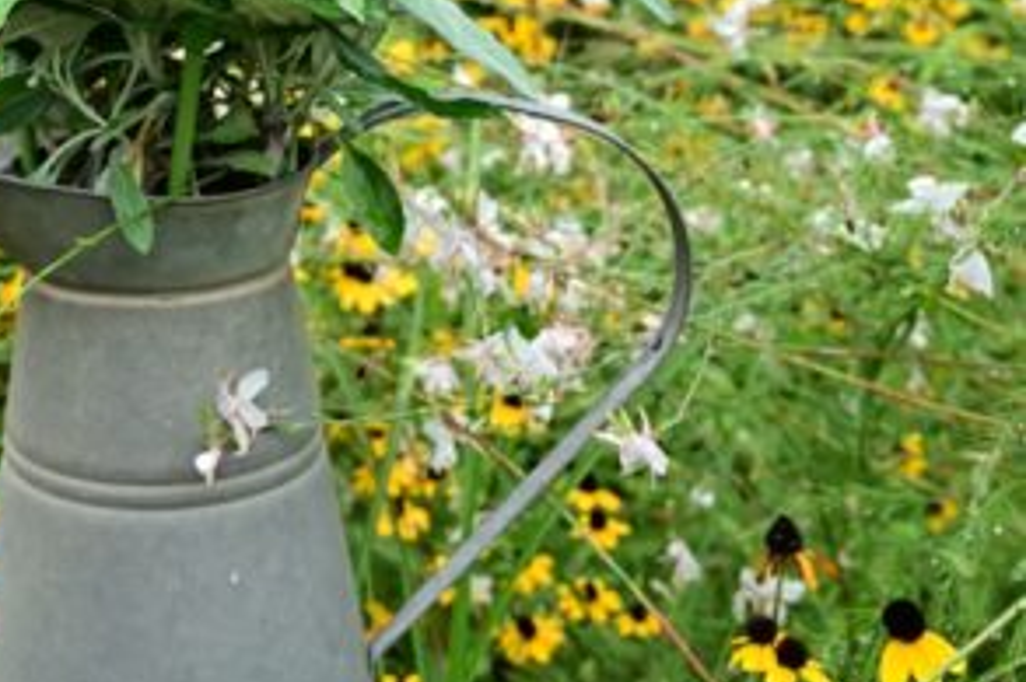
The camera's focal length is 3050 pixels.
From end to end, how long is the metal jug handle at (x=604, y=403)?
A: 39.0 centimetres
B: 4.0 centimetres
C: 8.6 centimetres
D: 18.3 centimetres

D: 18.3 centimetres

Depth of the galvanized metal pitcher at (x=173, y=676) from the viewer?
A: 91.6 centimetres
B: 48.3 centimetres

A: 91.6 centimetres

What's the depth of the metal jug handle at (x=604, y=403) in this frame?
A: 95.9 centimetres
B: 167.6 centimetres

A: 95.9 centimetres

